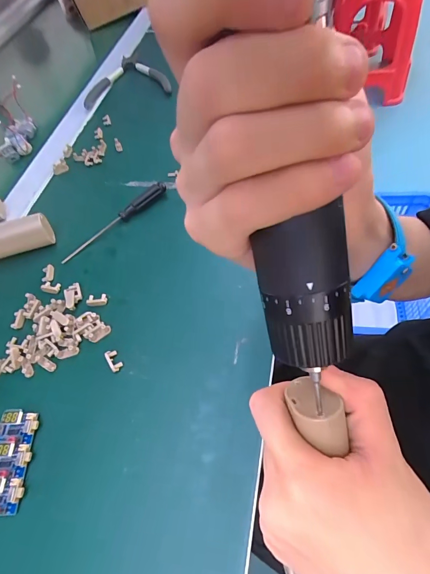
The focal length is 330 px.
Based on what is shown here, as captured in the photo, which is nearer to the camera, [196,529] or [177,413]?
[196,529]

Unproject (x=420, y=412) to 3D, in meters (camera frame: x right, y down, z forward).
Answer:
(0.196, 0.119, 0.309)

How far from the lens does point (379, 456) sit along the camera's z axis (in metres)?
0.15

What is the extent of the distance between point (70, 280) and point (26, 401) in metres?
0.11

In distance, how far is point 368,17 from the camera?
61.47 inches

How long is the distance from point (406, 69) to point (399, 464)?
6.047ft

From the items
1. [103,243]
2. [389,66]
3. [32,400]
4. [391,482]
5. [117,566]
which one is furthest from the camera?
[389,66]

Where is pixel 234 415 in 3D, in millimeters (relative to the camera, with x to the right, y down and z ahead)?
(14, 93, 236)

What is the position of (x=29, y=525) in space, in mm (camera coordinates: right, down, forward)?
(-125, 160, 219)

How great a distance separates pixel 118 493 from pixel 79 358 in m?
0.11

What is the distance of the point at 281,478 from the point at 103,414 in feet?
0.52

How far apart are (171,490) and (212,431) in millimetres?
47

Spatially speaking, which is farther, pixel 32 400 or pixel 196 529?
pixel 32 400

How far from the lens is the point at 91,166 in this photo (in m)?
0.41

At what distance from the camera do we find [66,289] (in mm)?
309

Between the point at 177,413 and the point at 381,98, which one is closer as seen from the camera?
the point at 177,413

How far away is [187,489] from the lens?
0.729ft

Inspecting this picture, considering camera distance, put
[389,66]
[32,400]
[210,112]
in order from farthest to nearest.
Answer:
[389,66] → [32,400] → [210,112]

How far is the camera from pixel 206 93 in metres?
0.09

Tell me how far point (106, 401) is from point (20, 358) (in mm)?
86

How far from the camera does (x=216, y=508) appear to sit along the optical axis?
21.4cm

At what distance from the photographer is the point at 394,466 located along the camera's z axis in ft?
0.49

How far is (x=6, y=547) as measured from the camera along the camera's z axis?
0.21 m
